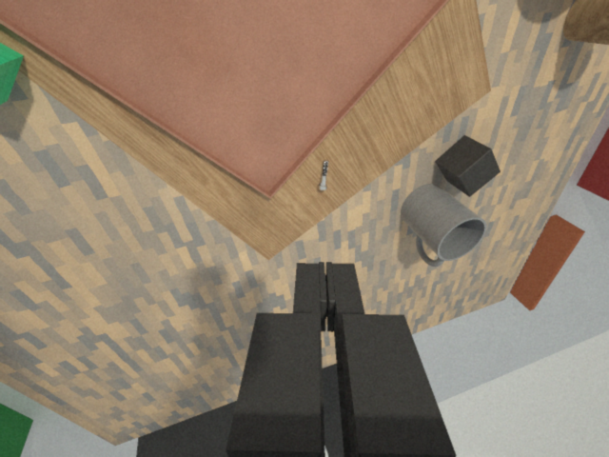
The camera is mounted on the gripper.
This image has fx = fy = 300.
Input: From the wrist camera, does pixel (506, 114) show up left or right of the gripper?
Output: right
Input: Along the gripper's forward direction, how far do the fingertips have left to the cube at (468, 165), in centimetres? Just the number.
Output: 26.4
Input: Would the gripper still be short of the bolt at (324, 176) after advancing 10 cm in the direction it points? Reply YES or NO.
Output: YES.
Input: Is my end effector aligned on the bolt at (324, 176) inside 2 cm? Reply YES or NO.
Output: NO.
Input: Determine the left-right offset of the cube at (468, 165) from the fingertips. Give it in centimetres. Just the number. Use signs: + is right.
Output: 19.1
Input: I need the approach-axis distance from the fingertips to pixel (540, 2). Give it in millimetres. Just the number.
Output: 301
